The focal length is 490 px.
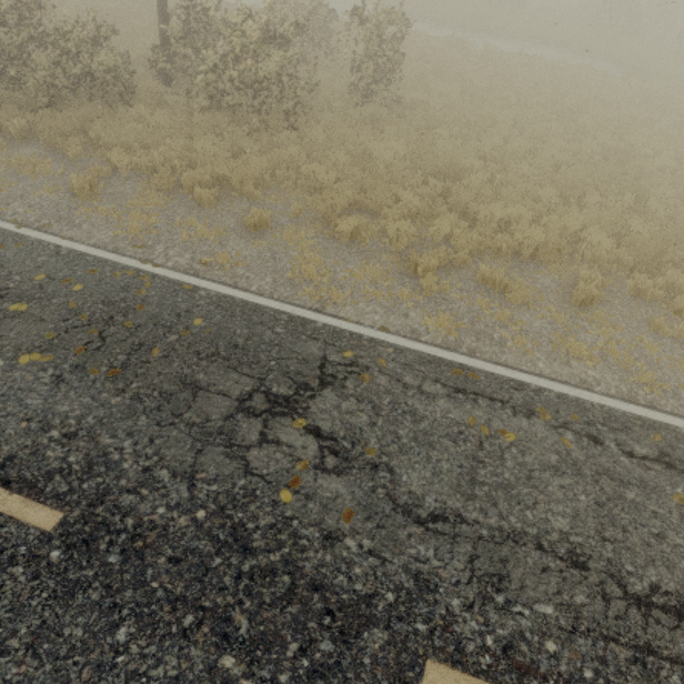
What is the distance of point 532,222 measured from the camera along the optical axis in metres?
10.2

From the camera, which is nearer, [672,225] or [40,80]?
[672,225]

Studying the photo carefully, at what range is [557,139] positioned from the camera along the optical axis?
12.3 m

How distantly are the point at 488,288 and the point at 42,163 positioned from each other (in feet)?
30.2

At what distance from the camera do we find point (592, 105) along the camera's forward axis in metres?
14.7

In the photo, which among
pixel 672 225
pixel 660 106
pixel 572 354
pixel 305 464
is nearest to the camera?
pixel 305 464

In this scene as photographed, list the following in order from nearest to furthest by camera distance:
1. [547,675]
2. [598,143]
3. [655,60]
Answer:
[547,675] < [598,143] < [655,60]

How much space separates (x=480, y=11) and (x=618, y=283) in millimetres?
25661

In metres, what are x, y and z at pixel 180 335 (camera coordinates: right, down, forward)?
(-2.11, -0.13, 6.77)

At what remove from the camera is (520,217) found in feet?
32.8

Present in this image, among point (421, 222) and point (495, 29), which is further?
point (495, 29)

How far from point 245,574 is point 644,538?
3.93 meters

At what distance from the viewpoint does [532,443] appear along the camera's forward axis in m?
5.80

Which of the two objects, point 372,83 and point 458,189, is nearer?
point 458,189

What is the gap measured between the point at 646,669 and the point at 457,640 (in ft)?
5.21

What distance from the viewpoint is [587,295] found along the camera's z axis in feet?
26.0

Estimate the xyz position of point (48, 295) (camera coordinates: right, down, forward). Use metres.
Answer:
(-4.05, -0.70, 7.19)

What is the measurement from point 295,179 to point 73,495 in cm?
766

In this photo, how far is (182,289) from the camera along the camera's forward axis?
7499 mm

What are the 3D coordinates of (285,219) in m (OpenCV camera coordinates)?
(-1.07, -2.41, 9.37)

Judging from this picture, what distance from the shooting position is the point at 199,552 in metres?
4.81

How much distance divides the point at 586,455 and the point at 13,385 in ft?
21.8

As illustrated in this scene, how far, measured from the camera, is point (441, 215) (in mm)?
9343
